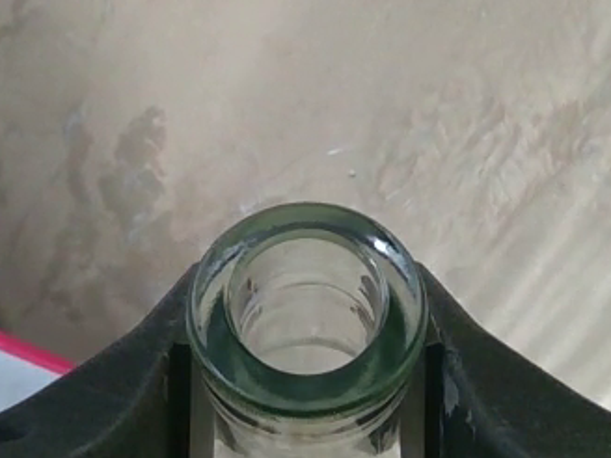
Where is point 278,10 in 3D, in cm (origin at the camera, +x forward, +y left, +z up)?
(34.4, 1.1, 9.4)

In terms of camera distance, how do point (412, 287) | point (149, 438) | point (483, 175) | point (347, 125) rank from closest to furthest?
1. point (149, 438)
2. point (412, 287)
3. point (483, 175)
4. point (347, 125)

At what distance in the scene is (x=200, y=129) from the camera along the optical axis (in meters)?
0.372

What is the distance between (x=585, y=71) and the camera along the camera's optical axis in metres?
0.277

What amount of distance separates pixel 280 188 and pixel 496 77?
10.6 centimetres

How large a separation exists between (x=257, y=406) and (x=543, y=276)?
201 mm

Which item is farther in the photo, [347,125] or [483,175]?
[347,125]

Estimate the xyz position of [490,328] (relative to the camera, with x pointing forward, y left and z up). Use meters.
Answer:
(0.304, -0.070, -0.037)

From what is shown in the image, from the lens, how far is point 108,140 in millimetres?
405

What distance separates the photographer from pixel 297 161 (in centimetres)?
34.5

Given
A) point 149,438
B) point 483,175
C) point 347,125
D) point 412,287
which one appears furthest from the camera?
point 347,125

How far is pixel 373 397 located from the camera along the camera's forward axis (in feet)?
0.368

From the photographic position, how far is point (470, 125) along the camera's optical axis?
30.2 centimetres

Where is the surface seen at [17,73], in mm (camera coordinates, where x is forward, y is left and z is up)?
(439, 156, 85)

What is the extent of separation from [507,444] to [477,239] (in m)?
0.239

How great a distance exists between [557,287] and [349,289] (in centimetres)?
17.9

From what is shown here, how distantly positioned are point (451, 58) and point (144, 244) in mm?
179

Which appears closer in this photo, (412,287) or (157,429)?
(157,429)

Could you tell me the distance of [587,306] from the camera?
28.4 centimetres

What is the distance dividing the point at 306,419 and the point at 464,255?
0.205 m

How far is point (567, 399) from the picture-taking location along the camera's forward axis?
87 mm

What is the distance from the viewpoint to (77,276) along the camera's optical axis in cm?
42.6

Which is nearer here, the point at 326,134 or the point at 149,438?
the point at 149,438
